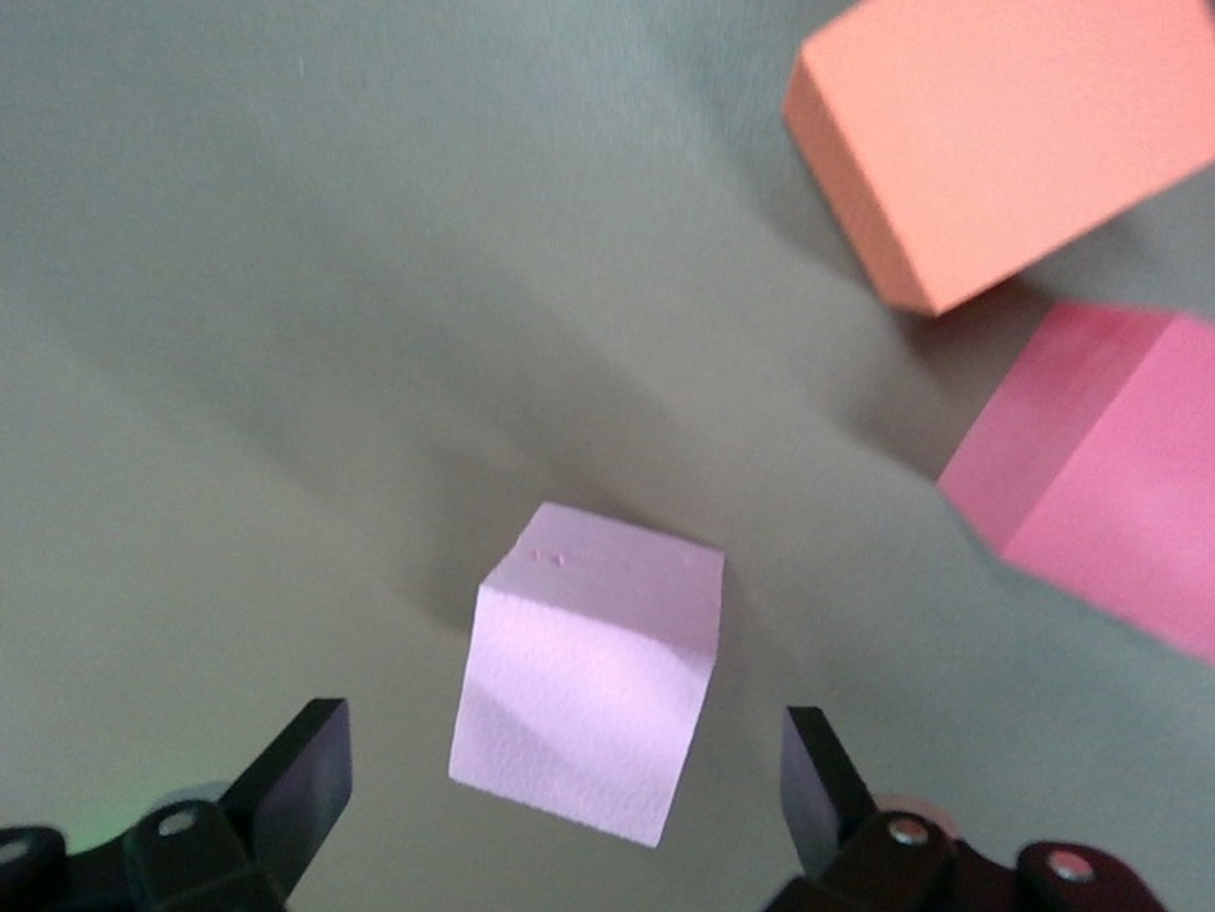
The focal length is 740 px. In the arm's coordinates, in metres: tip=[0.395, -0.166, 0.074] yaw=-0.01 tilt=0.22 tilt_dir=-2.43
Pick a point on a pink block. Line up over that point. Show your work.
Pink block: at (593, 694)
Going straight down, the gripper lands at: (583, 700)
Offset right in the image: about 0.003 m
Offset up in the image: about 0.002 m
Image right, in the arm's axes = (cos(yaw), sin(yaw)) = (cos(-0.01), sin(-0.01)) = (1.000, -0.010)
Image up, in the arm's axes = (-sin(yaw), cos(yaw)) = (0.010, 1.000)
Move = offset right * image right + offset up * image up = 0.003 * (1.000, -0.010) + 0.002 * (0.010, 1.000) = (0.003, 0.002) m
Target = tip + move = (0.395, -0.166) + (0.003, 0.002) = (0.398, -0.164) m
Length of the move = sqrt(0.003^2 + 0.002^2) = 0.004 m
Already lined up (within 0.02 m)? 0.004 < 0.02, so yes
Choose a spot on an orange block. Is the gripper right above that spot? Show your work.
Orange block: at (1007, 133)
Going straight down, the gripper lands at: (583, 700)
Offset right in the image: about 0.086 m
Offset up in the image: about 0.126 m
Image right, in the arm's axes = (cos(yaw), sin(yaw)) = (cos(-0.01), sin(-0.01)) = (1.000, -0.010)
Image up, in the arm's axes = (-sin(yaw), cos(yaw)) = (0.010, 1.000)
Move = offset right * image right + offset up * image up = 0.086 * (1.000, -0.010) + 0.126 * (0.010, 1.000) = (0.087, 0.125) m
Target = tip + move = (0.395, -0.166) + (0.087, 0.125) = (0.482, -0.041) m
Length of the move = sqrt(0.087^2 + 0.125^2) = 0.152 m
Lined up (within 0.02 m)? 0.152 >= 0.02, so no
